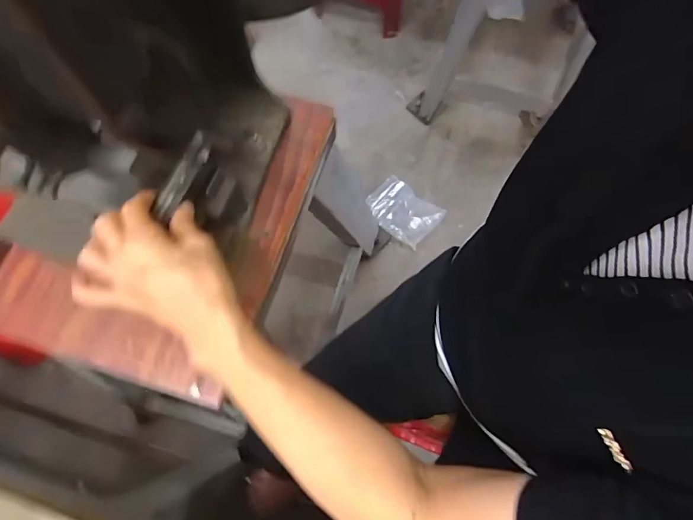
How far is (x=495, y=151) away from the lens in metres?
1.233

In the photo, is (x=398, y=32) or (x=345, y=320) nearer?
(x=345, y=320)

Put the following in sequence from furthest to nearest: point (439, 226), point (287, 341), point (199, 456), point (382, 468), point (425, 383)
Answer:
1. point (439, 226)
2. point (287, 341)
3. point (199, 456)
4. point (425, 383)
5. point (382, 468)

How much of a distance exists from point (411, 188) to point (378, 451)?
1.030m

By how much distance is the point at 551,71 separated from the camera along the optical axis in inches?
49.66

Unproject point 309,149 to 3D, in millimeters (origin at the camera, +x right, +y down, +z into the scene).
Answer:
(-49, -145, 513)

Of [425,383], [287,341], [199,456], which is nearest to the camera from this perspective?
[425,383]

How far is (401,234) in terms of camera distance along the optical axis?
45.72 inches

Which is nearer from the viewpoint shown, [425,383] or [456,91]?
[425,383]

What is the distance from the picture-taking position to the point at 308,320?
108.4cm

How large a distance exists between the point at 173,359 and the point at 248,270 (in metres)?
0.125

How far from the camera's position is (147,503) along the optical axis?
0.440m

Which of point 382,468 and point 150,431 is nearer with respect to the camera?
point 382,468

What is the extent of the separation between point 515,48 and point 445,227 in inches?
26.34

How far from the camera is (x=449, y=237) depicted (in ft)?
3.842

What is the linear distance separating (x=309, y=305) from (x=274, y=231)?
25.37 inches

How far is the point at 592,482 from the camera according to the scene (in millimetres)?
197

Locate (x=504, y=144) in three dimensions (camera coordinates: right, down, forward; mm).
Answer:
(500, -364, 1230)

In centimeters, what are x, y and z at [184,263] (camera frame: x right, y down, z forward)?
(-12.0, 0.3, 28.8)

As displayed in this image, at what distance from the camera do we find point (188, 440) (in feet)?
3.120

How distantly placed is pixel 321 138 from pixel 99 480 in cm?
89.8

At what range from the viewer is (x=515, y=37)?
1321 millimetres

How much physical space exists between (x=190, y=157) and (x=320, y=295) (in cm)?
79.2
